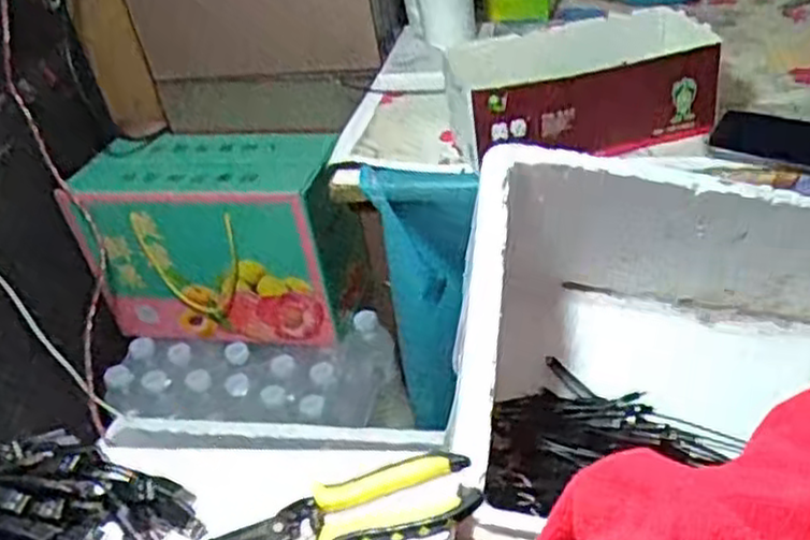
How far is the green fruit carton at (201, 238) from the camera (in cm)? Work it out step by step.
Edges: (98, 230), (362, 230)
Physical size ≈ 35.4 cm
Apparent size = 362 - 98 = 264 px
Focal length ≈ 810 px
Distance = focal length · physical size / apparent size = 810 · 35.4 / 264 = 108.6 cm
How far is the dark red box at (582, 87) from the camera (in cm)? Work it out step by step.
Edges: (451, 115), (720, 64)
Physical size ≈ 28.2 cm
Apparent size = √((720 - 451)² + (115 - 64)²) = 274 px
Distance = focal length · physical size / apparent size = 810 · 28.2 / 274 = 83.4 cm
